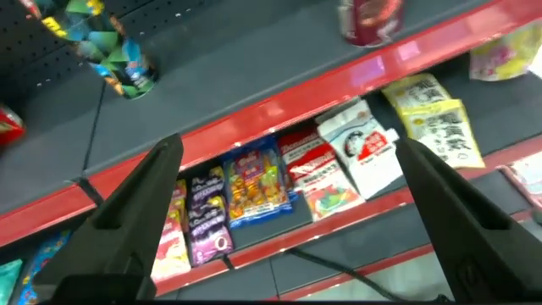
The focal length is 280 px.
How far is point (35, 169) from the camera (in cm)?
42.4
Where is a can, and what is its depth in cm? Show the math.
Location: (369, 17)
Edges: (340, 23), (400, 23)
Size in the image = 400 − 340 = 60 px
Actual size ≈ 6.2 cm
Distance from the camera = focal length × actual size / size in the image = 280 × 6.2 / 60 = 28.9 cm
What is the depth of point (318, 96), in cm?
32.5
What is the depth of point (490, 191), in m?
0.91
